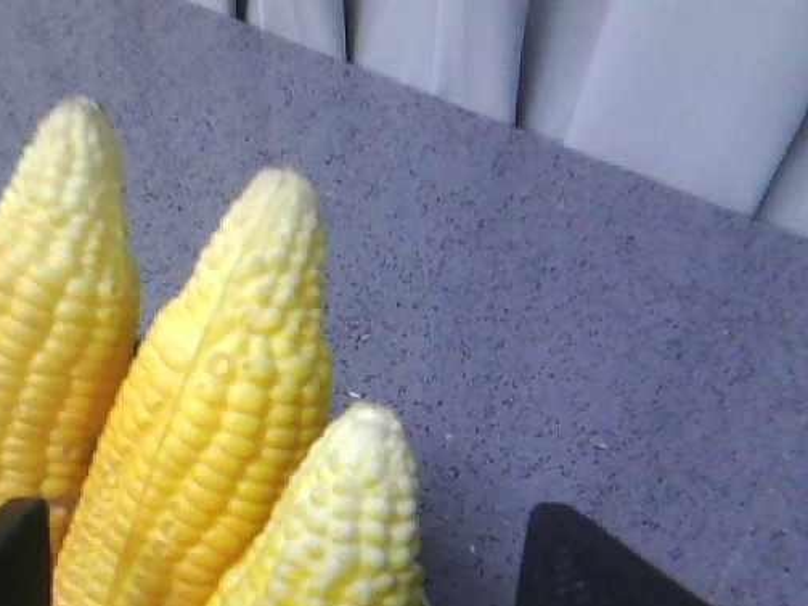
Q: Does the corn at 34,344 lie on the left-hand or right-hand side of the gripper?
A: left
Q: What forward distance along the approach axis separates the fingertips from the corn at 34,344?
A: about 2.1 in
